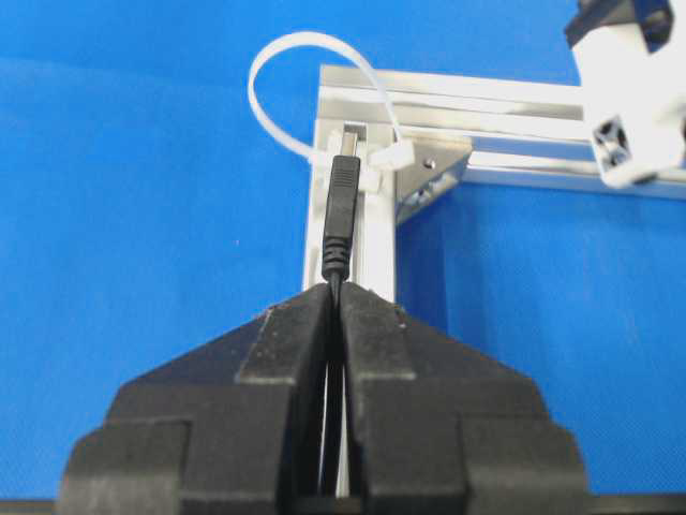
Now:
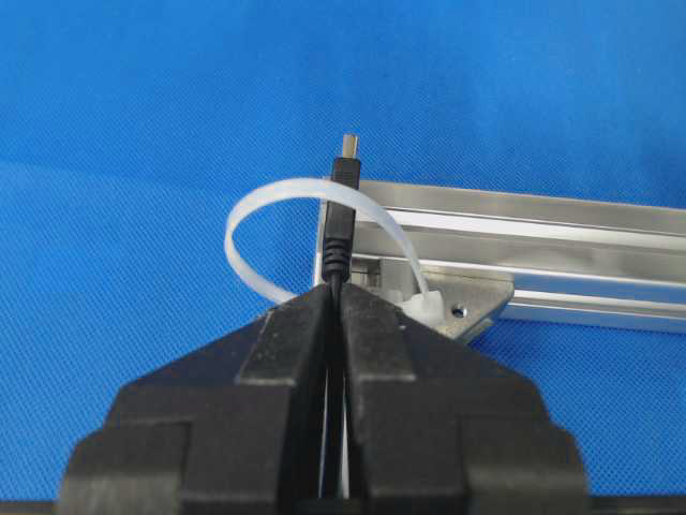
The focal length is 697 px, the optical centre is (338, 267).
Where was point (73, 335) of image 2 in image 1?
[126, 191]
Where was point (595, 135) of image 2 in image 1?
[550, 46]
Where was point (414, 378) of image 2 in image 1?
on the gripper
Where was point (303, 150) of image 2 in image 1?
[307, 56]
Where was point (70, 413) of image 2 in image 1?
[126, 246]
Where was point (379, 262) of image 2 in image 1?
[366, 128]
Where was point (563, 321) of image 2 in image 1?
[515, 183]
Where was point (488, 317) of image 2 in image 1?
[452, 172]
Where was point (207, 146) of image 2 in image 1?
[227, 52]
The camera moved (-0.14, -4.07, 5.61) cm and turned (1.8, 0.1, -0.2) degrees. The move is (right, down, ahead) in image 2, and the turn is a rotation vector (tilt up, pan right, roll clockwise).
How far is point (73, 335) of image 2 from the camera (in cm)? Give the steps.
Match in image 1: (126, 191)
Lens distortion: small
Corrected for the turn = (126, 191) rotated by (-1.8, -0.1, 0.2) degrees = (126, 212)
Parallax in y = 212 - 335 = -123 px
Pixels from centre = 212 - 267 = -55 px
Depth = (focal length * move down - pixels from centre * move ahead) / parallax = (697 * (-4.07) - (-55) * 5.61) / (-123) = (-2836.79 - (-308.55)) / (-123) = -2528.24 / (-123) = 20.6 cm
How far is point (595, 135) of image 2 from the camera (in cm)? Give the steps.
Match in image 1: (550, 46)
Lens distortion: small
Corrected for the turn = (550, 46) rotated by (-1.8, -0.1, 0.2) degrees = (547, 71)
Parallax in y = 71 - 135 = -64 px
Pixels from centre = 71 - 267 = -196 px
Depth = (focal length * move down - pixels from centre * move ahead) / parallax = (697 * (-4.07) - (-196) * 5.61) / (-64) = (-2836.79 - (-1099.56)) / (-64) = -1737.23 / (-64) = 27.1 cm
